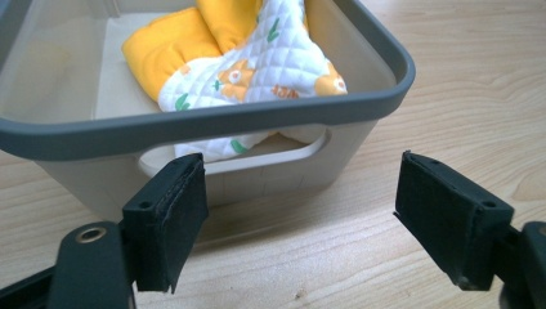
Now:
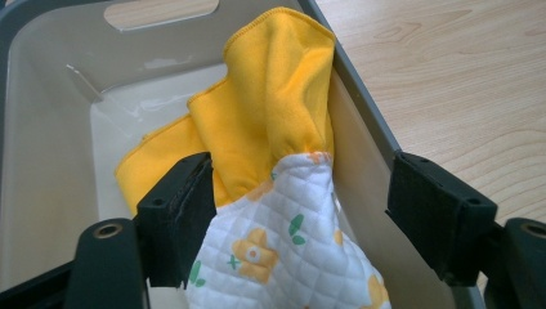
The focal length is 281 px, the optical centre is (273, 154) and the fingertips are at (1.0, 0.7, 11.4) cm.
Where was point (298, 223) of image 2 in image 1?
[274, 26]
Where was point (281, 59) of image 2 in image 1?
out of view
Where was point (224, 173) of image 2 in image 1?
[219, 35]
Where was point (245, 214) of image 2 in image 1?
[231, 58]
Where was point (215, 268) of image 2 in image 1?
[200, 94]
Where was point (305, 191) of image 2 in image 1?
[282, 3]
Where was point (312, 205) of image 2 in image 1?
[286, 10]
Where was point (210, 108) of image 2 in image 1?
out of view
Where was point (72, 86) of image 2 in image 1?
out of view
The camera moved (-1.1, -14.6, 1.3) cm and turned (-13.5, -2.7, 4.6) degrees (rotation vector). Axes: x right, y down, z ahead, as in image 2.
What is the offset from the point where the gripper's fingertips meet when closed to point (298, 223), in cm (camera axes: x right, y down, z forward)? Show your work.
Same point in image 1: (274, 26)
Lens distortion: small
Corrected for the turn = (274, 26) rotated by (13.5, 2.7, -4.6) degrees = (274, -66)
Shift in y = -66 − 223 = -289 px
Pixels from centre = -66 − 154 = -220 px
Depth = (focal length × move down − pixels from centre × move ahead) / shift = (281 × (-14.6) − (-220) × 1.3) / (-289) = (-4102.6 − (-286)) / (-289) = -3816.6 / (-289) = 13.2 cm
Right of the camera = (x − centre x) × depth / focal length = (298 − 273) × 13.2 / 281 = 1.2 cm
Down from the camera = (y − centre y) × depth / focal length = (223 − 154) × 13.2 / 281 = 3.2 cm
From the fingertips = (right, down, depth) − fingertips = (1.2, 3.2, 13.2) − (1.0, 0.7, 11.4) = (0.2, 2.5, 1.8) cm
Between the fingers? no
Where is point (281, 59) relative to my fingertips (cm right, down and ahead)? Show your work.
Same point in image 1: out of view, so can't triangulate
Depth ≈ 13.7 cm
Right of the camera = (x − centre x) × depth / focal length = (281 − 273) × 13.7 / 281 = 0.4 cm
Down from the camera = (y − centre y) × depth / focal length = (59 − 154) × 13.7 / 281 = -4.6 cm
From the fingertips = (right, down, depth) − fingertips = (0.4, -4.6, 13.7) − (1.0, 0.7, 11.4) = (-0.6, -5.3, 2.3) cm
Between the fingers? no
